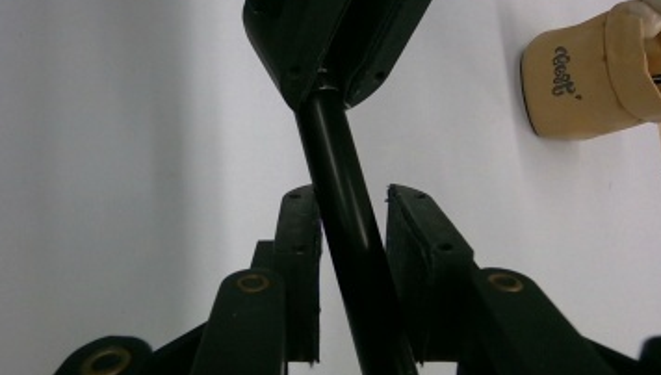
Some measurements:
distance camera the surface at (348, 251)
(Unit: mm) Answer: around 77 mm
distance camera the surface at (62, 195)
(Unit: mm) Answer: around 155 mm
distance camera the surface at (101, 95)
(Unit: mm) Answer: around 168 mm
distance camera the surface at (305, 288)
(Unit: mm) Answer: around 70 mm
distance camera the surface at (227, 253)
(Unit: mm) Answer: around 181 mm
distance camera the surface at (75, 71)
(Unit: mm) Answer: around 165 mm
